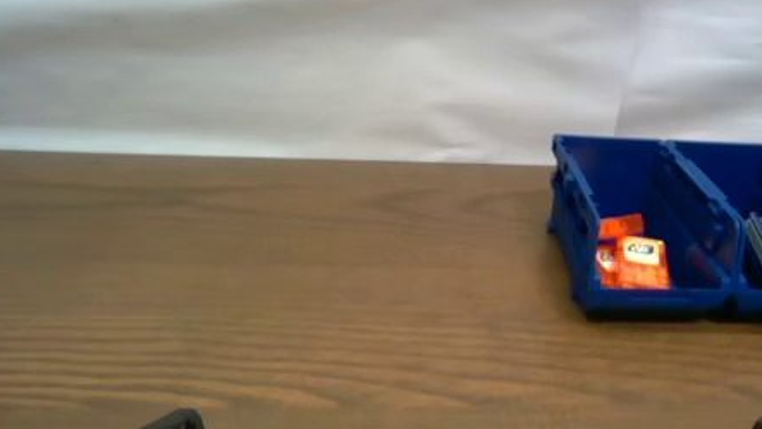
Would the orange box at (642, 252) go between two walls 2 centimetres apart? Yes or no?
No.
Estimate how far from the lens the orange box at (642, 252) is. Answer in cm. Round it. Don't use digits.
Forty-one centimetres.
